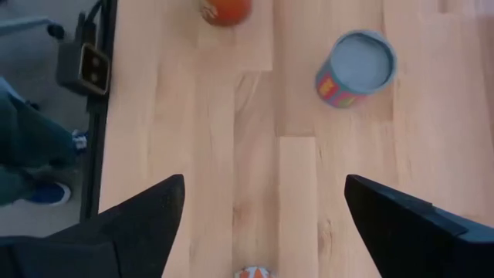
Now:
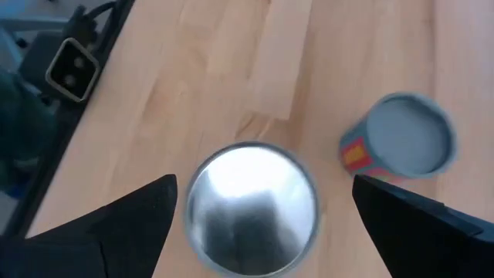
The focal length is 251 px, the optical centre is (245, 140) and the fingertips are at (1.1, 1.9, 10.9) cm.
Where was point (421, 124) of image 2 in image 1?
[369, 52]
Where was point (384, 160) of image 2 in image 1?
[347, 85]
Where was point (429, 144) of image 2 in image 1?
[377, 65]
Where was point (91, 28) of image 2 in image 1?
[93, 30]
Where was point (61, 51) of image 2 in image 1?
[83, 55]
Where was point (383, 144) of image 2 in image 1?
[345, 74]
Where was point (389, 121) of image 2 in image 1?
[347, 55]
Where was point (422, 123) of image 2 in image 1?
[370, 50]
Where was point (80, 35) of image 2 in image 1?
[88, 38]
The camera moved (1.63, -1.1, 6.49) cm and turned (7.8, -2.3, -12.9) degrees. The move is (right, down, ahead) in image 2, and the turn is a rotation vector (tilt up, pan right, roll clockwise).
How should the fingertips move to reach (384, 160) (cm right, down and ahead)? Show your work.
Match in image 1: (347, 85)
Lens distortion: small
Corrected for the turn = (347, 85) rotated by (-7.8, 2.3, 12.9) degrees = (363, 144)
Parallax in x = 363 - 384 = -21 px
Pixels from centre = 363 - 245 = 118 px
Depth = (focal length * move right - pixels from centre * move ahead) / parallax = (251 * 1.63 - 118 * 6.49) / (-21) = (409.13 - 765.82) / (-21) = -356.69 / (-21) = 17.0 cm
Right of the camera = (x - centre x) * depth / focal length = (384 - 245) * 17.0 / 251 = 9.4 cm
Down from the camera = (y - centre y) * depth / focal length = (160 - 140) * 17.0 / 251 = 1.4 cm
From the fingertips = (right, down, depth) - fingertips = (9.4, 1.4, 17.0) - (1.1, 1.9, 10.9) = (8.3, -0.5, 6.1) cm
Would closing now pinch that exact spot? no
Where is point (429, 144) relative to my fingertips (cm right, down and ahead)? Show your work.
Match in image 1: (377, 65)
Lens distortion: small
Corrected for the turn = (377, 65) rotated by (-7.8, 2.3, 12.9) degrees = (397, 131)
Parallax in x = 397 - 429 = -32 px
Pixels from centre = 397 - 245 = 152 px
Depth = (focal length * move right - pixels from centre * move ahead) / parallax = (251 * 1.63 - 152 * 6.49) / (-32) = (409.13 - 986.48) / (-32) = -577.35 / (-32) = 18.0 cm
Right of the camera ~ 13.4 cm
Down from the camera ~ 0.3 cm
From the fingertips = (right, down, depth) - fingertips = (13.4, 0.3, 18.0) - (1.1, 1.9, 10.9) = (12.3, -1.6, 7.1) cm
Would closing now pinch that exact spot? no
